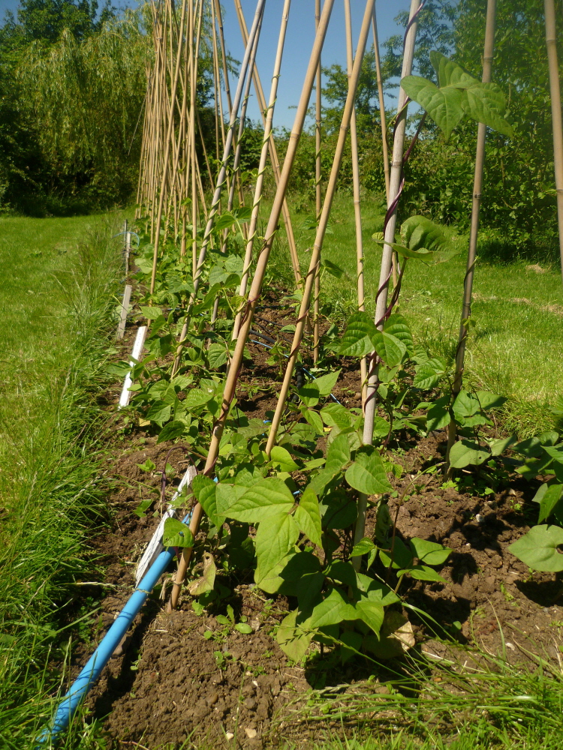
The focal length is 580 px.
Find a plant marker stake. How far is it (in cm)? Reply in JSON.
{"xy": [159, 530], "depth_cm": 107.5}
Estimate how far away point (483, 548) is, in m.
1.112
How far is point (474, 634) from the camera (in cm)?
95.2
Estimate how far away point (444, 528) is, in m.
1.154
